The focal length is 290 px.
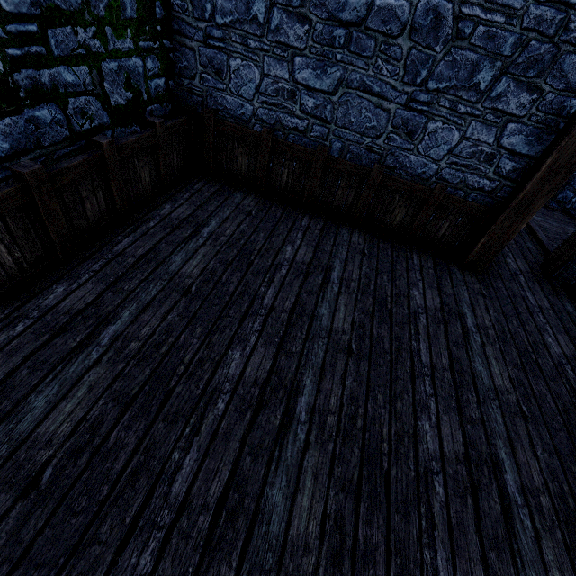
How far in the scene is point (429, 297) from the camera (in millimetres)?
4266

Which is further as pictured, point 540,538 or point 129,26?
point 129,26

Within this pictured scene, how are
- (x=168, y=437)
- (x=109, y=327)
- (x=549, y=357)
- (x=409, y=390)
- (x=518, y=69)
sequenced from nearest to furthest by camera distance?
(x=168, y=437)
(x=109, y=327)
(x=409, y=390)
(x=518, y=69)
(x=549, y=357)

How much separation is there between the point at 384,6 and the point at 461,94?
1.41 metres

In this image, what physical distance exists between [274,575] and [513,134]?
5.41 meters

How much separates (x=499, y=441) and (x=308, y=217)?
158 inches

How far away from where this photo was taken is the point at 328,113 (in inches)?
169

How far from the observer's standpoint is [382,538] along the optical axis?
213 centimetres

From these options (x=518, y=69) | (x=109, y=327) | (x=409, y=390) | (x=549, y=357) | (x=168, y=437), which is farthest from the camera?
(x=549, y=357)

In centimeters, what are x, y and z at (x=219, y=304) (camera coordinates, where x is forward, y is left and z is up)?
(334, 80, -19)

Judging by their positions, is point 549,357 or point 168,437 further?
point 549,357

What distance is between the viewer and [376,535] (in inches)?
84.2

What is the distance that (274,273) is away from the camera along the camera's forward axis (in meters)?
3.92

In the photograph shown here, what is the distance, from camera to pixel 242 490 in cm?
215

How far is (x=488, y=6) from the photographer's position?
3217 millimetres

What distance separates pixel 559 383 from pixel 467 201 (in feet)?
9.12

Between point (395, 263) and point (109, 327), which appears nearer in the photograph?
point (109, 327)

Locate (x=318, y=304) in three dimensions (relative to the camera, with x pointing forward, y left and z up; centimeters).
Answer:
(368, -39, -21)

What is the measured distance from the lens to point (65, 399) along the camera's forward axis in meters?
2.33

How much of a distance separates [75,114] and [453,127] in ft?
15.5

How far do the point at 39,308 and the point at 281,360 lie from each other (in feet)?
8.05

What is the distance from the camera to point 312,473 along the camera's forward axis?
7.64 feet

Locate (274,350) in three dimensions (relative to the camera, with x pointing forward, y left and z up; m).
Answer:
(3.07, 0.15, -0.67)
